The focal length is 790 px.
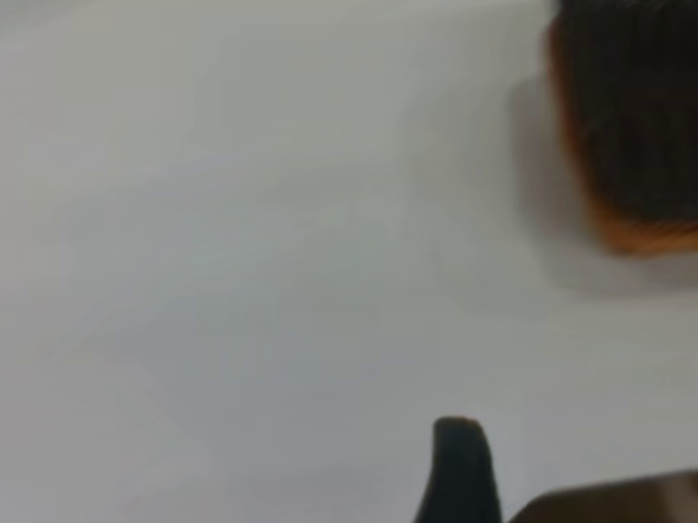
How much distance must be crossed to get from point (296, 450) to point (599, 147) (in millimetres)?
279

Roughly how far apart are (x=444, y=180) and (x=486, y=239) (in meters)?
0.06

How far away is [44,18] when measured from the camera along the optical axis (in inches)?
27.21

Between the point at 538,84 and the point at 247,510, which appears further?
the point at 538,84

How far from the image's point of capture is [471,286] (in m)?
0.57

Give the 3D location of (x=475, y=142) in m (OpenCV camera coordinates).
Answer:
(0.100, -0.094, 0.630)

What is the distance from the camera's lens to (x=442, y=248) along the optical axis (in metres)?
0.59

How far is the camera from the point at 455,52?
0.67 metres

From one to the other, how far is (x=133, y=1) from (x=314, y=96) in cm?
18.5

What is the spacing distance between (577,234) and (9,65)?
477mm

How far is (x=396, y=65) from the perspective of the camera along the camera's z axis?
0.67 metres

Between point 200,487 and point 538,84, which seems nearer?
point 200,487

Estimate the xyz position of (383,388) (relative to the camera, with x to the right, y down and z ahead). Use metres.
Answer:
(0.023, 0.086, 0.536)

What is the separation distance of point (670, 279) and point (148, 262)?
0.38 m

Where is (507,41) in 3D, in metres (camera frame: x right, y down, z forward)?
(0.134, -0.186, 0.677)

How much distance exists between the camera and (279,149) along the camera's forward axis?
2.073 feet

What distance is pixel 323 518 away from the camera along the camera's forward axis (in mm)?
495

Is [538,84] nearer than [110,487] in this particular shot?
No

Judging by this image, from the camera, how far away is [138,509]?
50.6 cm

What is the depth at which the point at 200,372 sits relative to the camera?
0.55 m

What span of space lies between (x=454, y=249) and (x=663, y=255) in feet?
0.49
